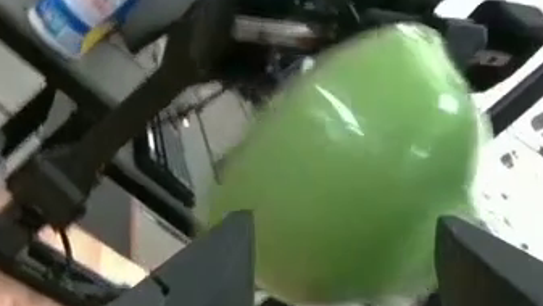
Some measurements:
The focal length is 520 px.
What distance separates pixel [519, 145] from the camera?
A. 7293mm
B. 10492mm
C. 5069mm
C. 5069mm

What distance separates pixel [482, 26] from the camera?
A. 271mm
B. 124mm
A. 271mm

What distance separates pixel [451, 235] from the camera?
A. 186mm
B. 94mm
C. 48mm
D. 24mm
B. 94mm

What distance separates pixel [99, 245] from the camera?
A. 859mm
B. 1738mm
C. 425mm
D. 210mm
A. 859mm

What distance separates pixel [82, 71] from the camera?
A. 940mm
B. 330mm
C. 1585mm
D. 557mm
A. 940mm

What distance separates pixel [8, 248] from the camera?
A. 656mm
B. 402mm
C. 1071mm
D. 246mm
A. 656mm

